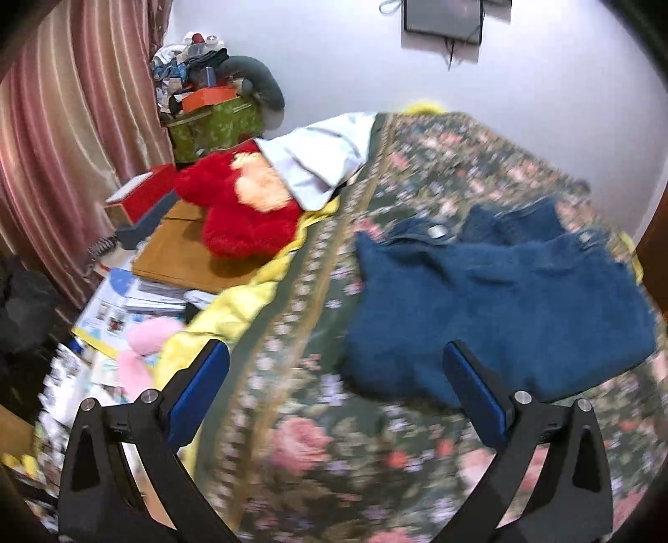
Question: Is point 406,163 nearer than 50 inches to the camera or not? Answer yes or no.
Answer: Yes.

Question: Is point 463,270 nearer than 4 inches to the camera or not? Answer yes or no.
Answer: No.

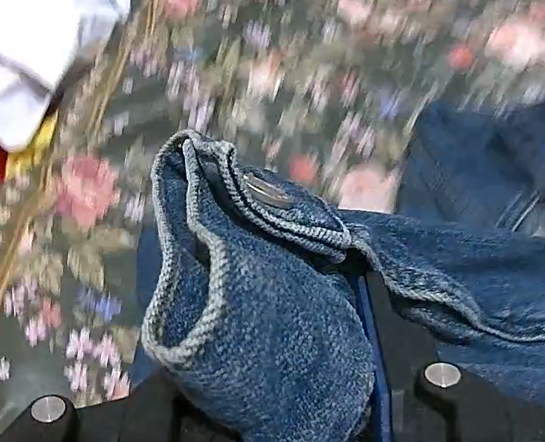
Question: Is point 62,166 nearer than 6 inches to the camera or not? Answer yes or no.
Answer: No.

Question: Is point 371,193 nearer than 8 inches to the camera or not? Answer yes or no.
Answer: No.

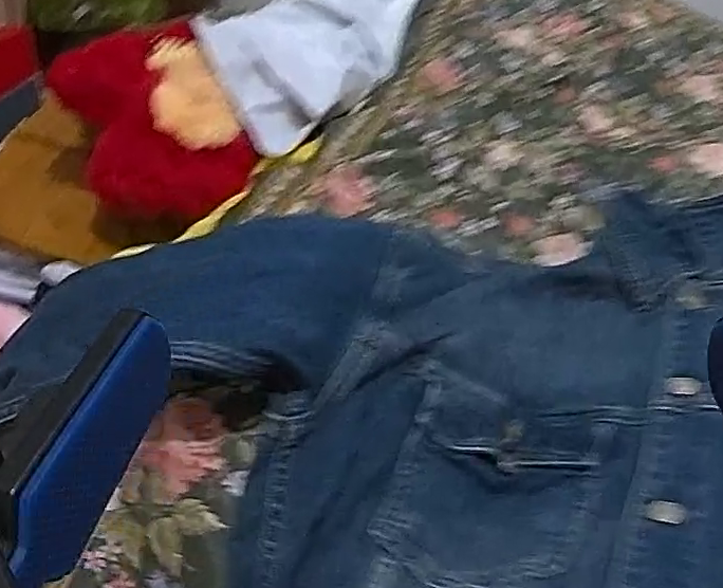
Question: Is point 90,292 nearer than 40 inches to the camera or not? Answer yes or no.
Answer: Yes.

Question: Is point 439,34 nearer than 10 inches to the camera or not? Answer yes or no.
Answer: No.

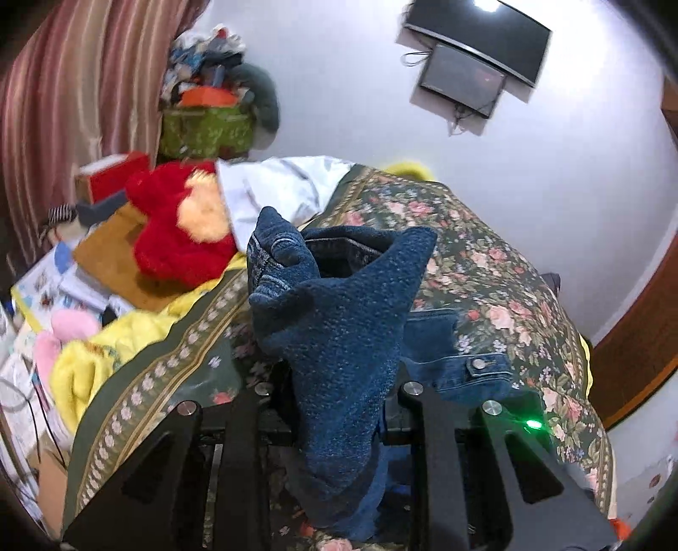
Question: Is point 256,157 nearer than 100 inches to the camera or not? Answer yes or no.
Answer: Yes.

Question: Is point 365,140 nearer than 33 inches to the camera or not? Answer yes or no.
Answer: No.

